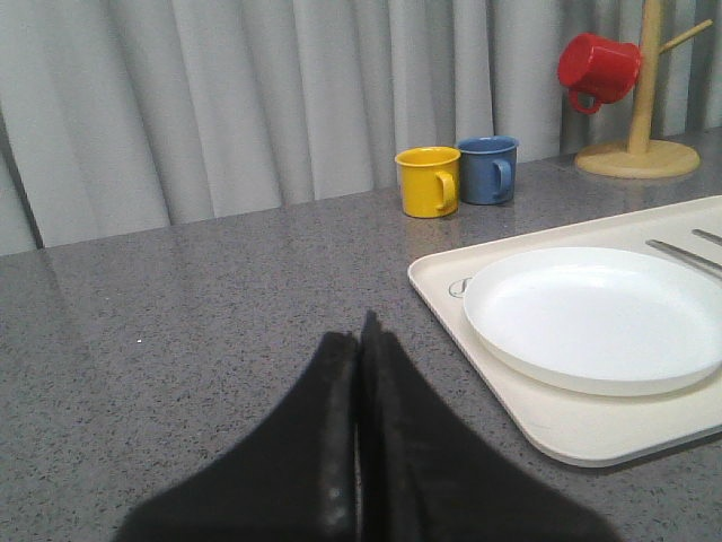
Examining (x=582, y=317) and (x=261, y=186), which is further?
(x=261, y=186)

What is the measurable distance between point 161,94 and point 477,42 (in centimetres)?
41.0

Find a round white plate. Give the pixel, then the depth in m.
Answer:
[597,317], 0.431 m

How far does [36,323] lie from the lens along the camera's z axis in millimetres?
523

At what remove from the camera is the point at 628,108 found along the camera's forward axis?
84.0cm

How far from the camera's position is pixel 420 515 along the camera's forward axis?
0.200 ft

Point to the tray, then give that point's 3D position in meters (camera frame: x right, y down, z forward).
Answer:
[564,434], at (0.119, 0.110, 0.327)

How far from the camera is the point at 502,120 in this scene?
80.5cm

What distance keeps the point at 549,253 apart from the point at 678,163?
33.8cm

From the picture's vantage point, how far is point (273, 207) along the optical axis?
75.3 cm

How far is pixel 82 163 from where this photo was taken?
26.38 inches

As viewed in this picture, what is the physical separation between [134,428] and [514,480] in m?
0.362

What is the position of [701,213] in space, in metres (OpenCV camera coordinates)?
(0.359, -0.034, 0.591)

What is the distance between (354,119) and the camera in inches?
29.13

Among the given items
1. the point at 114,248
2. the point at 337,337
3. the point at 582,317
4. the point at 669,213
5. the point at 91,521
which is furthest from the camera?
the point at 114,248

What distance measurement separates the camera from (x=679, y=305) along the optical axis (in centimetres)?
42.7

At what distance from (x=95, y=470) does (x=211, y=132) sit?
0.447 metres

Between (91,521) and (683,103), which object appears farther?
(683,103)

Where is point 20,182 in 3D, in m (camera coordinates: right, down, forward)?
(-0.420, -0.078, 0.688)
